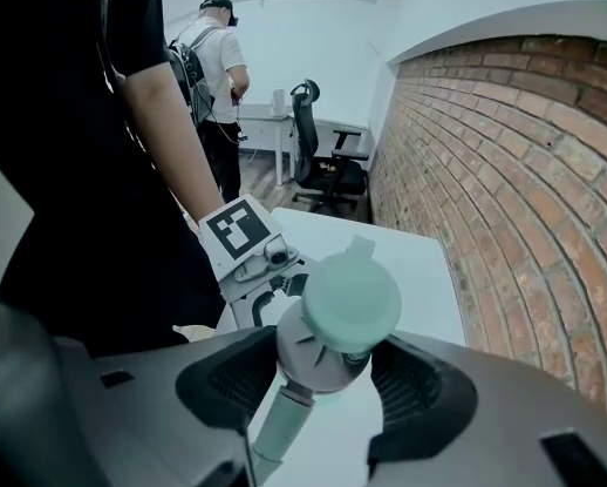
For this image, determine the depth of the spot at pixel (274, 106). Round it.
I'd estimate 170 cm.
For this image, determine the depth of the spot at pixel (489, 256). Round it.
I'd estimate 29 cm.
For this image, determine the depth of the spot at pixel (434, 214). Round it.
I'd estimate 57 cm.
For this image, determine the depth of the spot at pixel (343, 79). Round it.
I'd estimate 147 cm.
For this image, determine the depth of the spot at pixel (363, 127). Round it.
I'd estimate 146 cm.
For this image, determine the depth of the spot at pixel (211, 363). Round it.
I'd estimate 5 cm.
